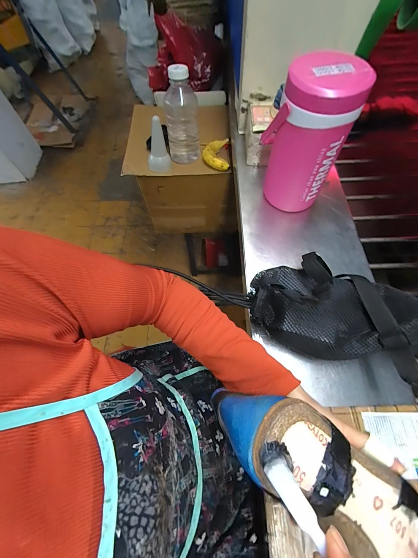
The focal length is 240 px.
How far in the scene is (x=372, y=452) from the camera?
22.4cm

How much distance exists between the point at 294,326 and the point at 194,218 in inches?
25.73

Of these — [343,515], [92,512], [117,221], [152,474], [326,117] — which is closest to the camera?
[92,512]

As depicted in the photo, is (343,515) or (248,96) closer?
(343,515)

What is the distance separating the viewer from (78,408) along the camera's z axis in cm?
15.6

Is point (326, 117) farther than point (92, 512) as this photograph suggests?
Yes

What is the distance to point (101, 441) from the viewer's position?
0.154m

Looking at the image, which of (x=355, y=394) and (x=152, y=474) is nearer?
(x=152, y=474)

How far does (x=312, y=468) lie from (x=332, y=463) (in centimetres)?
2.0

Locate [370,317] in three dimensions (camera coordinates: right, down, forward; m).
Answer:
(0.220, 0.053, 0.332)

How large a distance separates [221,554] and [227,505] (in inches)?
2.00

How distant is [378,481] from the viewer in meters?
0.200

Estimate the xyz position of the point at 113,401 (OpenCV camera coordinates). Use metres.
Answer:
(-0.070, 0.090, 0.180)

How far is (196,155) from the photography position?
2.474ft

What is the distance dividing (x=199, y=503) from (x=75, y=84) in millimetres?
2925

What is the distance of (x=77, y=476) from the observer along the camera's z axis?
14.3 centimetres

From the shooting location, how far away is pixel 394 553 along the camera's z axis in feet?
0.627

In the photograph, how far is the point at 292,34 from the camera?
489 mm

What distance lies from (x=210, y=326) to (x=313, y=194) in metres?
0.361

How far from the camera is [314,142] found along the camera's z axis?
1.294 feet

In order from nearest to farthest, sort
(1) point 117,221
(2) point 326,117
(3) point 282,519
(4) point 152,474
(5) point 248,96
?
1. (4) point 152,474
2. (3) point 282,519
3. (2) point 326,117
4. (5) point 248,96
5. (1) point 117,221

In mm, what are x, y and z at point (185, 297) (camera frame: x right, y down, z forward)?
(-32, 25, 329)

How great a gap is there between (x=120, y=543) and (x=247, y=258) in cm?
42.3
